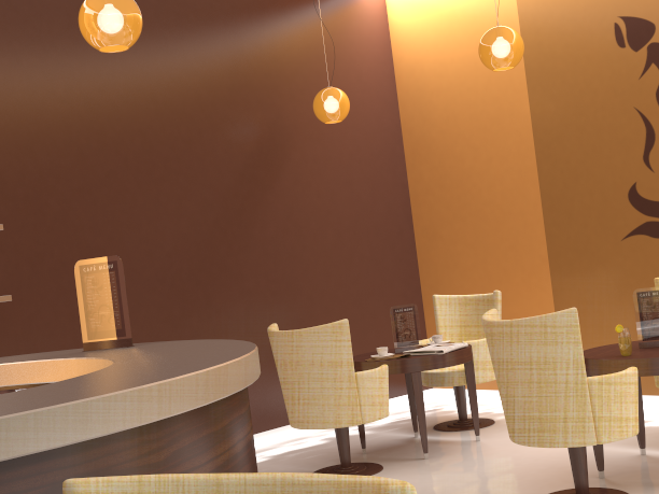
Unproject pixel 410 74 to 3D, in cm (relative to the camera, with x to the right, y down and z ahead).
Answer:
(75, -159, 883)

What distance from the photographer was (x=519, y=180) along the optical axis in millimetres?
7935

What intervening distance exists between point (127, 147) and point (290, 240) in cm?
170

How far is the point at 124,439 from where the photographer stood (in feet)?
8.07

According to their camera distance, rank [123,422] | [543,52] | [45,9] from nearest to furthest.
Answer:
[123,422] → [45,9] → [543,52]

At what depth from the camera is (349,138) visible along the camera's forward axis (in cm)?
856

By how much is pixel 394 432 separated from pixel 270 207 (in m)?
2.09

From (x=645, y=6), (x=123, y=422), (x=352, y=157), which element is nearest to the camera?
(x=123, y=422)

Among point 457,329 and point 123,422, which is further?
point 457,329

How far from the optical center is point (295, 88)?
8212mm

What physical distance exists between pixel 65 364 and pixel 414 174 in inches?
212

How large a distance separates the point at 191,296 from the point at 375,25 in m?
3.29

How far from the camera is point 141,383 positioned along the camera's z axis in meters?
2.52

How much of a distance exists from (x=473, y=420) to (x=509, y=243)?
1.92m

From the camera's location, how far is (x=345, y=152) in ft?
27.9

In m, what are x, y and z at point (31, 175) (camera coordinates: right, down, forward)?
(-1.94, -0.46, 6.22)

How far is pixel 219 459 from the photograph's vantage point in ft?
9.30

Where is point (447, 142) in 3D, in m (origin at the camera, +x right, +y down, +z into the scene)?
(1.05, -0.93, 8.53)

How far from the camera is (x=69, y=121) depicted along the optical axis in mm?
6536

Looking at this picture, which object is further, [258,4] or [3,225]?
[258,4]

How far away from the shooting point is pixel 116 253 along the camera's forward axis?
6.74m

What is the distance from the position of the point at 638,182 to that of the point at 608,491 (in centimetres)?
287
